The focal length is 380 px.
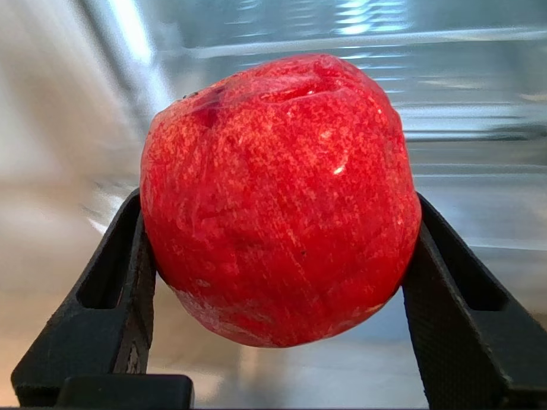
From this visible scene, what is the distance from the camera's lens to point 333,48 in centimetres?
48.3

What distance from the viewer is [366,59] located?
0.50 metres

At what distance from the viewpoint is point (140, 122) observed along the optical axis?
0.53 meters

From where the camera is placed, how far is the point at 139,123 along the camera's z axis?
20.84 inches
